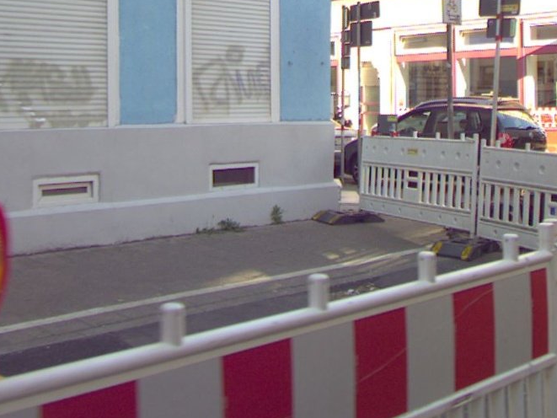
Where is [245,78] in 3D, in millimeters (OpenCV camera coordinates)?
(-388, -1460, 9688)

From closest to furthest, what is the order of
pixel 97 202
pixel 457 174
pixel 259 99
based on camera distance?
1. pixel 97 202
2. pixel 457 174
3. pixel 259 99

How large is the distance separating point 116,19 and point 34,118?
1.36 meters

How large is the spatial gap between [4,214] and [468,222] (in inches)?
185

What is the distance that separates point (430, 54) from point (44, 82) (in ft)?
63.1

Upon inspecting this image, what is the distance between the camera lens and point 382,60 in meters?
27.0

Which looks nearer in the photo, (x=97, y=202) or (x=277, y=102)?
(x=97, y=202)

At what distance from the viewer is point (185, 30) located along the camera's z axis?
356 inches

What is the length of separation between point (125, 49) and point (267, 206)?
2575mm

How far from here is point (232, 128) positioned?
9.55 metres

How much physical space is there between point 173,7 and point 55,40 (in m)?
1.53

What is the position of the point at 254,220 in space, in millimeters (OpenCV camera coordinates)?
(-291, 116, 9878)

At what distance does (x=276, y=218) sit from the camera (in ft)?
33.1

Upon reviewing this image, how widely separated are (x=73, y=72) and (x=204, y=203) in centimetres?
208

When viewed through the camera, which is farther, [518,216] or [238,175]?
[238,175]

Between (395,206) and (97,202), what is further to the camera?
(395,206)

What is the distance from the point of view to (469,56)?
2976 centimetres

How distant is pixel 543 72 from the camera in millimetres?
26894

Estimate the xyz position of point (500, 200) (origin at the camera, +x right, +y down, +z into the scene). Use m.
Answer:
(2.24, -0.10, 8.67)

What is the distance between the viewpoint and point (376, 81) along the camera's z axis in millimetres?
27475

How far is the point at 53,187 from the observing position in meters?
8.13

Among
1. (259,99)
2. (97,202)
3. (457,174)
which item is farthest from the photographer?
(259,99)

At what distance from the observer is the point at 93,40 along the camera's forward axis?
8.25m
